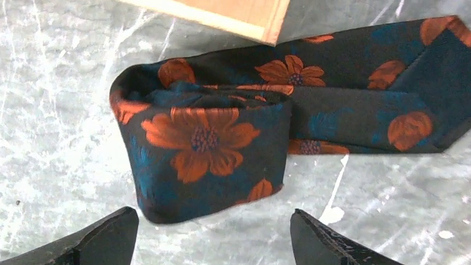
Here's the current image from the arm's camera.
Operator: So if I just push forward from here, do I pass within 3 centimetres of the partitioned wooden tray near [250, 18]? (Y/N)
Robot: N
